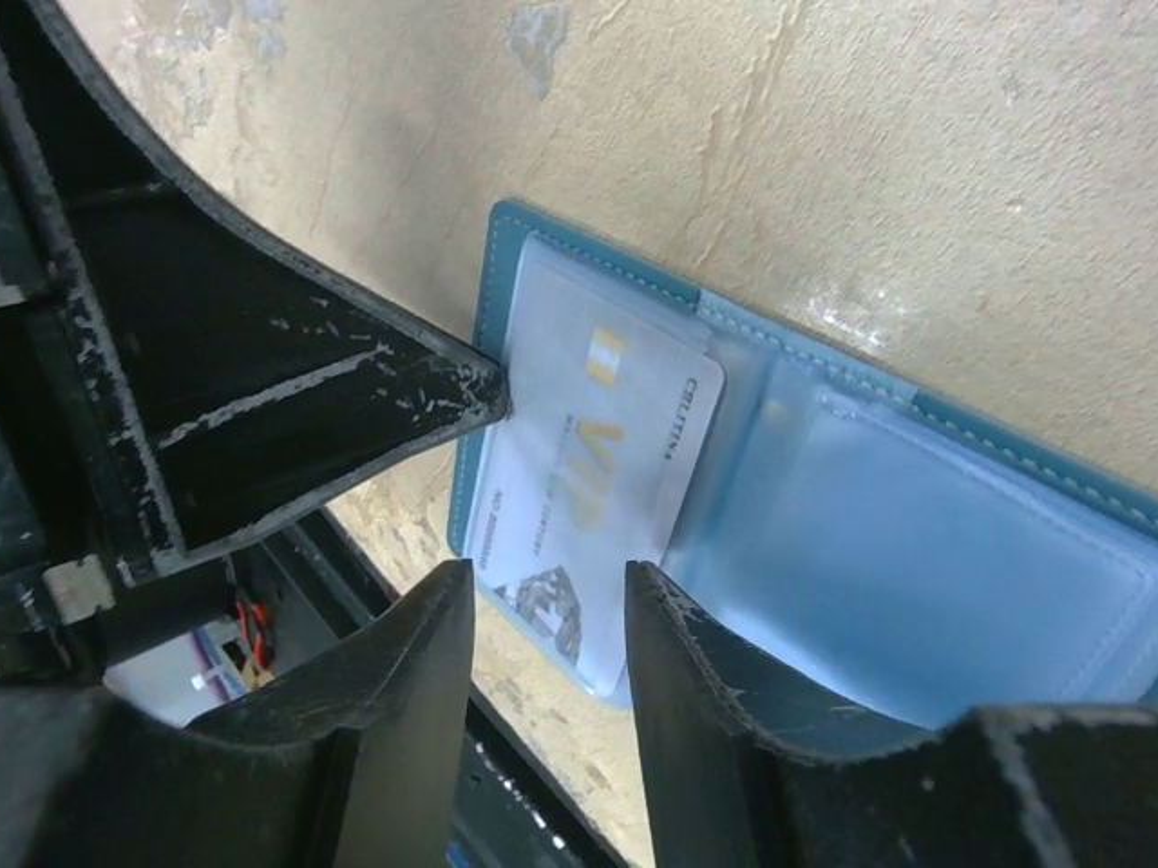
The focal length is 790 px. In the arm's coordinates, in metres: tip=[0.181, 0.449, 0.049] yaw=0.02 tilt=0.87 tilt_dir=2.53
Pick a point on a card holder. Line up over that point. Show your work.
Card holder: pixel (954, 574)
Spot straight below the gripper: (645, 532)
Error right in the image ≈ 0.061 m
Error up in the image ≈ 0.013 m (measured parallel to the ground, though from here the point appears below the landing spot)
Image right, in the arm's axes = (cos(yaw), sin(yaw)) = (cos(0.02), sin(0.02)) = (1.000, 0.020)
Image up, in the arm's axes = (-sin(yaw), cos(yaw)) = (-0.020, 1.000)
Move = error right * image right + error up * image up = 0.061 * (1.000, 0.020) + 0.013 * (-0.020, 1.000) = (0.061, 0.014) m
Target = tip + move = (0.181, 0.449) + (0.061, 0.014) = (0.242, 0.463) m
Distance to move = sqrt(0.061^2 + 0.014^2) = 0.063 m
Already lined up (within 0.02 m)? 0.063 >= 0.02, so no
